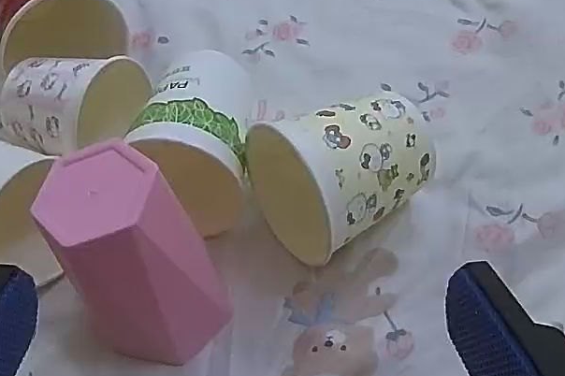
To drop the pink hexagonal cup @ (105, 208) out of the shot soonest, which way should the camera pan, left or right? Answer: right
With y measured upward from the image's bottom edge, is the y of the pink hexagonal cup @ (105, 208) less than the y of the red cup @ (48, 13)? Answer: yes
To put the pink hexagonal cup @ (105, 208) dead centre, is aiming the camera a bit more to the right the correct fix? Answer: no
Raising the minimum range of a depth filter until one of the red cup @ (48, 13) or the pink hexagonal cup @ (105, 208) is dropped, which goes first? Answer: the pink hexagonal cup
